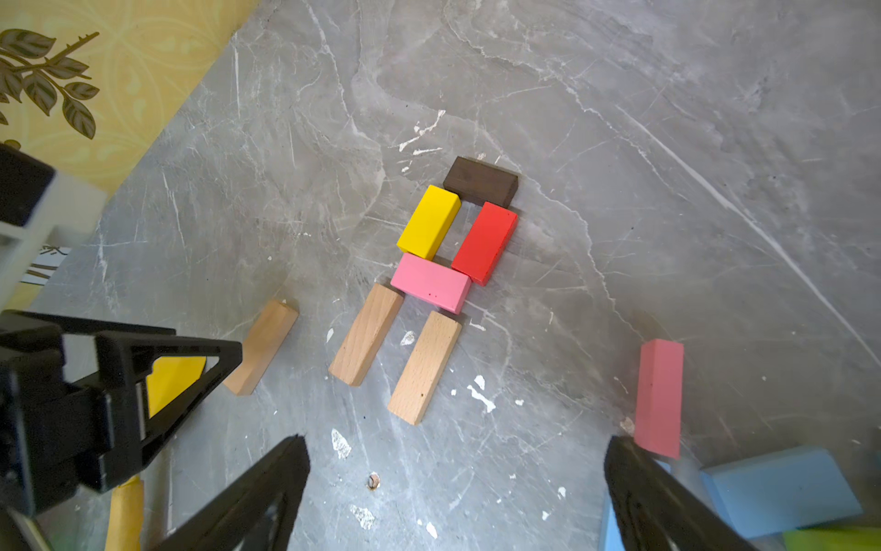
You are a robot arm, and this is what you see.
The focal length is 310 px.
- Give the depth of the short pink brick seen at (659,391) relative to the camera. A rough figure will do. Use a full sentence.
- The short pink brick seen at (659,391) appears at a camera distance of 7 inches.
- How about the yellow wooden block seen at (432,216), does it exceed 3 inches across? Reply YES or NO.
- NO
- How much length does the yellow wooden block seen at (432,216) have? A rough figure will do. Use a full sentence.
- From one end to the other, the yellow wooden block seen at (432,216) is roughly 2 inches.
